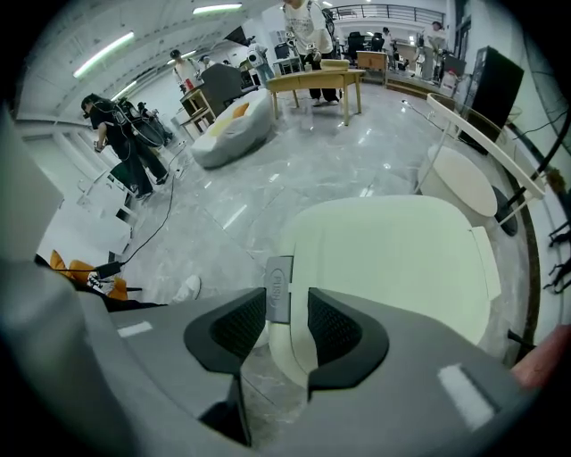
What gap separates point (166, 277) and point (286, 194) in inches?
35.42

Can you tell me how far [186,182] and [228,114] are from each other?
0.845 m

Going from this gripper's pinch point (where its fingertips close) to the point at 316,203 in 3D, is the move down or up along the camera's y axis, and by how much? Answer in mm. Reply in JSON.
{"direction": "up", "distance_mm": 155}

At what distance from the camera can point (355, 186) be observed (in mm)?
638

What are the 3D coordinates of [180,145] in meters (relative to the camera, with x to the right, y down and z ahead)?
(-2.175, -1.601, 2.099)

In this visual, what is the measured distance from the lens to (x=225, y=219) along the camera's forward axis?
0.739 m

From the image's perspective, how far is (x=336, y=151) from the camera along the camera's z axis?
81.1cm

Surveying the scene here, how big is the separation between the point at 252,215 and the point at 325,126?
104.3 centimetres

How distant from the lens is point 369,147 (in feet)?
2.517

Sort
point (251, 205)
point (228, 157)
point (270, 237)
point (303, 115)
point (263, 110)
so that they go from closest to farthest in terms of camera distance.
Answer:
point (270, 237) → point (251, 205) → point (263, 110) → point (228, 157) → point (303, 115)

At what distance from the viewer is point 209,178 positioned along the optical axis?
40.19 inches

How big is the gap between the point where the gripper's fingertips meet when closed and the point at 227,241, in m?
0.629

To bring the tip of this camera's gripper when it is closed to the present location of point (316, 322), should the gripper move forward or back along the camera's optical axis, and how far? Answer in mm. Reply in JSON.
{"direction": "back", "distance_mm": 29}

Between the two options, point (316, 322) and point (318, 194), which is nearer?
point (316, 322)

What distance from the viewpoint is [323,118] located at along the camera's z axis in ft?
3.698

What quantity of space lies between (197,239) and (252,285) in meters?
0.467

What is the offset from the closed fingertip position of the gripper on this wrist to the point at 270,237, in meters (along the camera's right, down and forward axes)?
(-0.065, 0.012, 0.502)

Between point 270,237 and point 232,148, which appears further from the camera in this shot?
point 232,148

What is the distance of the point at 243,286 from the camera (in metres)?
0.524

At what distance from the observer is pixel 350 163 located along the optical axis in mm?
727

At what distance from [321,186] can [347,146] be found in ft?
1.436

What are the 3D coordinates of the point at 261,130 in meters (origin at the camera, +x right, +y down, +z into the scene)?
(-0.199, -0.753, 0.950)

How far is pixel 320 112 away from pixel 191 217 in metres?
1.666

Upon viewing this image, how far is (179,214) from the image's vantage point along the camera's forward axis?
2.926 ft

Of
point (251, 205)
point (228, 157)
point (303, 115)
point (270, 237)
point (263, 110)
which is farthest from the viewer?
point (303, 115)

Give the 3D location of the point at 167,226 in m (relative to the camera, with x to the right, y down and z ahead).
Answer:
(-0.961, 0.021, 0.872)
